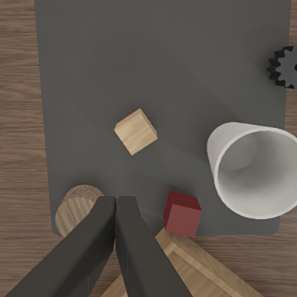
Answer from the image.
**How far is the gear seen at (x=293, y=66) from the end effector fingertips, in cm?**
26.9 cm

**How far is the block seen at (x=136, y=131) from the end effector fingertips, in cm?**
18.0 cm

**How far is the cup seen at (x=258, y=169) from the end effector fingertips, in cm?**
24.7 cm

